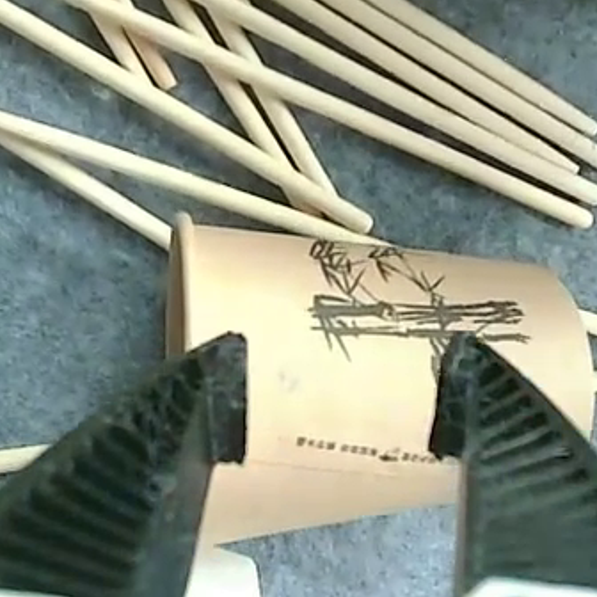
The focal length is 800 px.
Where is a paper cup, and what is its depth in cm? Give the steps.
Location: (345, 326)
Edge pixels: (360, 244), (406, 506)
Span in pixels = √((406 - 360)² + (506 - 244)²) = 266 px
True span ≈ 5.4 cm
Depth = focal length × true span / span in pixels = 800 × 5.4 / 266 = 16.2 cm
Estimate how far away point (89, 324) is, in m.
0.209
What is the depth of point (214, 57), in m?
0.203
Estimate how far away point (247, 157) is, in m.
0.206
